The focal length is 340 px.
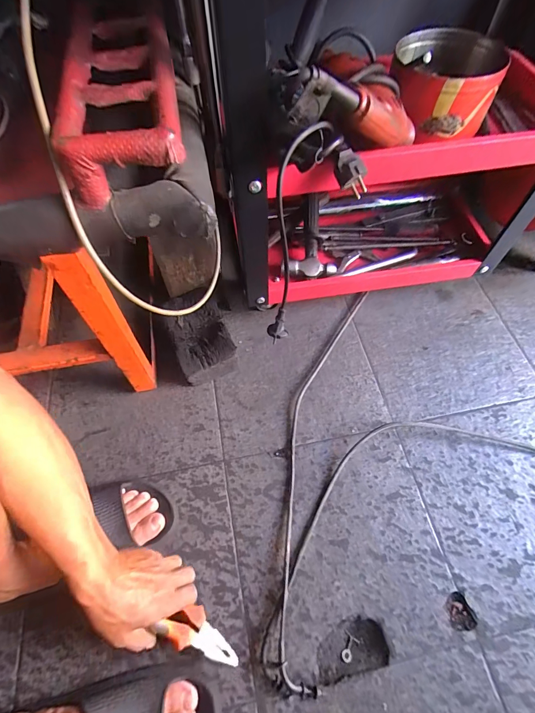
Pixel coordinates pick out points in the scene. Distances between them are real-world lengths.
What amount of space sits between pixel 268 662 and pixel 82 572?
0.873ft

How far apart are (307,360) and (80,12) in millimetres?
571

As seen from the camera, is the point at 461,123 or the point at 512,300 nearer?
the point at 461,123

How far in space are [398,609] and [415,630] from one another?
0.030m

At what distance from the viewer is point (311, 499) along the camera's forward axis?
54.0 centimetres

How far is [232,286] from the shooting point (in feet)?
2.200

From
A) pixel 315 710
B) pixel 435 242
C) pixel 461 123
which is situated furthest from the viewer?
pixel 435 242

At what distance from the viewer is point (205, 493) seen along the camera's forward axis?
0.546 metres

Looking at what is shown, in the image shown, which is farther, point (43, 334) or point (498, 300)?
point (498, 300)

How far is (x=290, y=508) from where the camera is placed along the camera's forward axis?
0.526 m

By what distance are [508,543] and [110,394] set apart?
693 mm

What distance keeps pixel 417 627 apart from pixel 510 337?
1.765 ft

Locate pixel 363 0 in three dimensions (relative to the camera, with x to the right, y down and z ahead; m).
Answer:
(0.148, -0.551, 0.526)

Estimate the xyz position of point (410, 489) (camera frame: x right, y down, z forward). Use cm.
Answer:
(22.9, 21.3, 54.6)

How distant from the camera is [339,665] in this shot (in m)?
0.451

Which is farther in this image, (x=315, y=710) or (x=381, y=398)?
(x=381, y=398)

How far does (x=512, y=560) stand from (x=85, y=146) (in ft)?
2.375

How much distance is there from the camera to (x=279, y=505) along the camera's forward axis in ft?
1.755

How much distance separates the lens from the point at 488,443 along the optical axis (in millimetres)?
578

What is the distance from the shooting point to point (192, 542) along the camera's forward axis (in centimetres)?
51.3

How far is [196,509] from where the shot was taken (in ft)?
1.750

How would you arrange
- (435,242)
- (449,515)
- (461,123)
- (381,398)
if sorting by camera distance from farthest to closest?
(435,242) > (381,398) > (449,515) > (461,123)

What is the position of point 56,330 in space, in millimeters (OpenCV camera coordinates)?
(-439, -55, 707)
